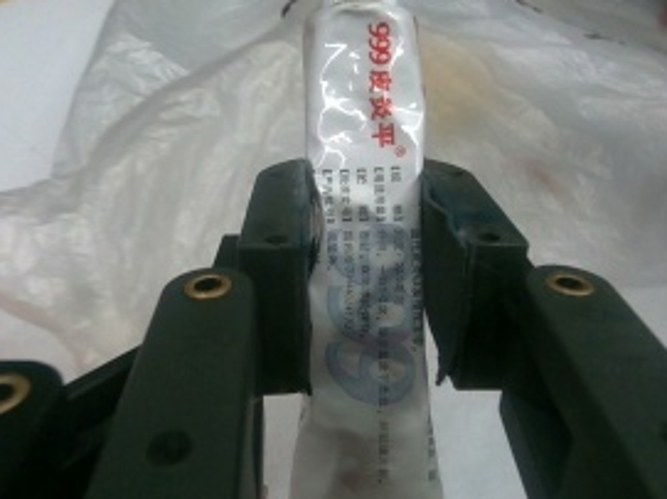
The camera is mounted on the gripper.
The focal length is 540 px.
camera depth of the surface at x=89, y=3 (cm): 37.5
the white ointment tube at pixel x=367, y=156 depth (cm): 9.4
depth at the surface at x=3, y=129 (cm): 29.0
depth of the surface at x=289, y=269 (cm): 7.9
